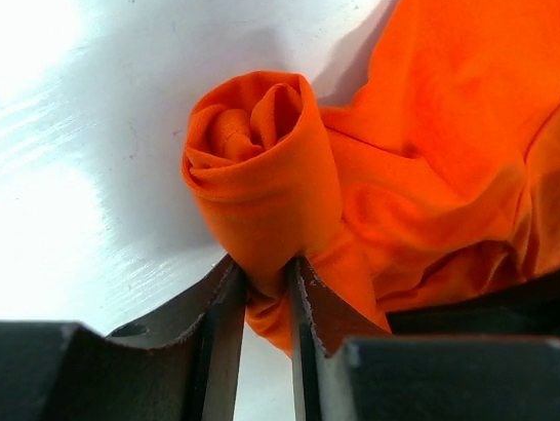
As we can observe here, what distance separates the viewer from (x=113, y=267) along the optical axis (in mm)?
147

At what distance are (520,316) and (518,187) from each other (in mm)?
55

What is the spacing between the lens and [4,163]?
119 millimetres

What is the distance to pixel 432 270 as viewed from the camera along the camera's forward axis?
0.621 ft

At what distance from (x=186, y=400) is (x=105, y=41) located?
97 mm

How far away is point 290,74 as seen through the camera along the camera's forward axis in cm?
12.0

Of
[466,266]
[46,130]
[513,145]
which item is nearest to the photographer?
[46,130]

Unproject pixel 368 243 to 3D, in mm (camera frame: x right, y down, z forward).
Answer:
(36, 14, 162)

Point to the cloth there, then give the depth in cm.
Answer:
[265,279], 13.7 cm

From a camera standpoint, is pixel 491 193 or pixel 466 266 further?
pixel 466 266

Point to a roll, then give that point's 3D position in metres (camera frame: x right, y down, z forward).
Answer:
(254, 156), at (-0.007, -0.016, 0.118)

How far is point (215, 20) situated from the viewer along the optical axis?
0.119 meters

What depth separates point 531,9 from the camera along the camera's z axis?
142 mm

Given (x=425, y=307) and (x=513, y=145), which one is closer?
(x=513, y=145)

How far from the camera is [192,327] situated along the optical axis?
7.7 centimetres

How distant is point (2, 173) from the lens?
12.0cm

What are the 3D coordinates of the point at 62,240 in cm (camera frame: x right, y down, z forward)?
(-7.4, 1.0, 13.6)

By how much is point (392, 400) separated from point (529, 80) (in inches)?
6.42

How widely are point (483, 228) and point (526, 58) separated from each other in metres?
0.069
